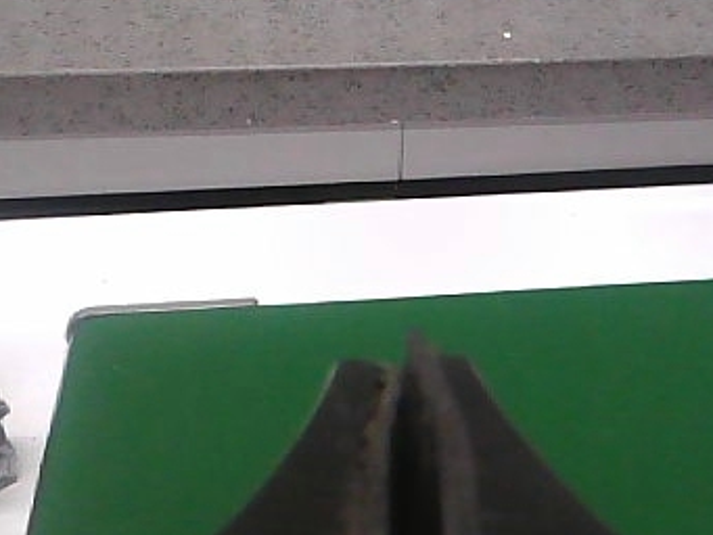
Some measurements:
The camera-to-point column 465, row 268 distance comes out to 57.7cm.
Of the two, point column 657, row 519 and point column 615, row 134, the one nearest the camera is point column 657, row 519.
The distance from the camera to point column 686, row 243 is 59.3cm.
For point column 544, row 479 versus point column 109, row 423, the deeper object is point column 109, row 423.
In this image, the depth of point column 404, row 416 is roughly 12.0cm.
